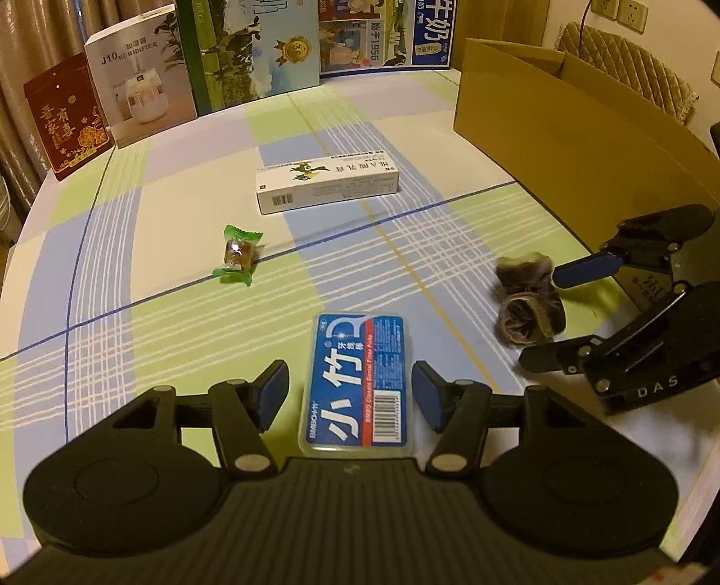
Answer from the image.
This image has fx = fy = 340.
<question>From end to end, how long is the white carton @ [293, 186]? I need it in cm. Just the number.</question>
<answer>12.4</answer>
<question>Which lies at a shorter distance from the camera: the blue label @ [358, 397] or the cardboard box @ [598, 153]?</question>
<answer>blue label</answer>
